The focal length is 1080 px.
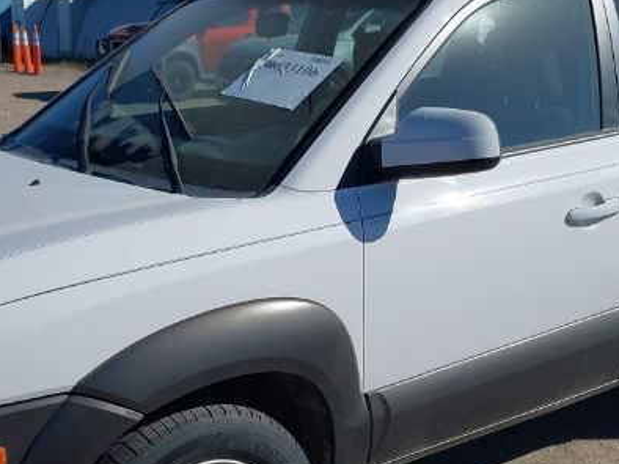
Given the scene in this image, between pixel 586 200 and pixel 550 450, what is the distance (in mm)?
1274

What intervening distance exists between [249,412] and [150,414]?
28cm

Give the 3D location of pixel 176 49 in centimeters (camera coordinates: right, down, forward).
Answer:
(-47, -64, 379)

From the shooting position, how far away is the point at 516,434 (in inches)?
174

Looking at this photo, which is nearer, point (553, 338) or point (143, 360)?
point (143, 360)

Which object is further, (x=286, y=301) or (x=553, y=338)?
(x=553, y=338)

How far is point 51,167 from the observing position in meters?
3.29

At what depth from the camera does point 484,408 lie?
331 centimetres

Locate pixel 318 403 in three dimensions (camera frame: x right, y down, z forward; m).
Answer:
(0.02, 0.46, 2.91)

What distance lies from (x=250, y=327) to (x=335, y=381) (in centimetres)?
34

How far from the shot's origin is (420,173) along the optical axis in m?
2.94

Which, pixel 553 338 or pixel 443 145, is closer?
pixel 443 145

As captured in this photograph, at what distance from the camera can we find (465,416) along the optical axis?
10.7 feet

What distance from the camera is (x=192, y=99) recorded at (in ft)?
11.3

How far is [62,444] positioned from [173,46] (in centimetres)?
184

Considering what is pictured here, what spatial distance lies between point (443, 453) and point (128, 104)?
72.5 inches

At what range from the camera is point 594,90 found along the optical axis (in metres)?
3.62

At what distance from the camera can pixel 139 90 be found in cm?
358

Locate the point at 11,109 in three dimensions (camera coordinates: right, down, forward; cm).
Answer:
(-469, -193, 1679)

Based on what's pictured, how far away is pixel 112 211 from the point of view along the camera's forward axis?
2.74 meters

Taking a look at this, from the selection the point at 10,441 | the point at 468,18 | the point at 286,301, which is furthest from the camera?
the point at 468,18

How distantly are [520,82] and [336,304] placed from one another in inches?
41.7

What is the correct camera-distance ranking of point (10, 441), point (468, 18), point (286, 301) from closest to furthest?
1. point (10, 441)
2. point (286, 301)
3. point (468, 18)
